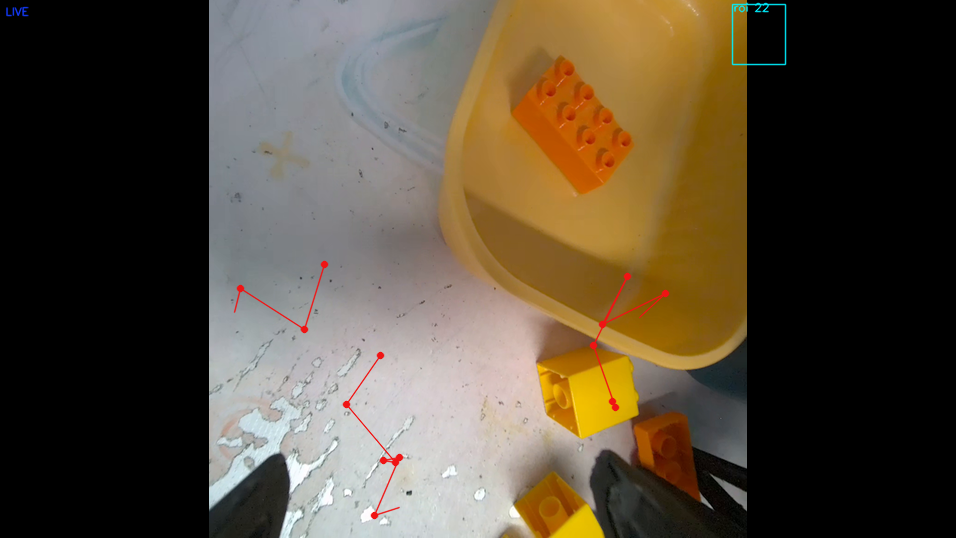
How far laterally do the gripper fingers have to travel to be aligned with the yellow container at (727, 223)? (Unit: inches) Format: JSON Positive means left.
{"left_in": -6.2}
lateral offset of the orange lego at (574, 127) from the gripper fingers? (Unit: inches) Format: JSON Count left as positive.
{"left_in": -3.0}
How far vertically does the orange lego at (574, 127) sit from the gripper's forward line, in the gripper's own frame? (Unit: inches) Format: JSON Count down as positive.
{"down_in": -3.3}
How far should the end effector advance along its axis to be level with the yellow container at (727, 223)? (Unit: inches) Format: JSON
{"answer_in": 4.0}
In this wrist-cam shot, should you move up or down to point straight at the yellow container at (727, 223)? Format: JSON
{"answer": "up"}
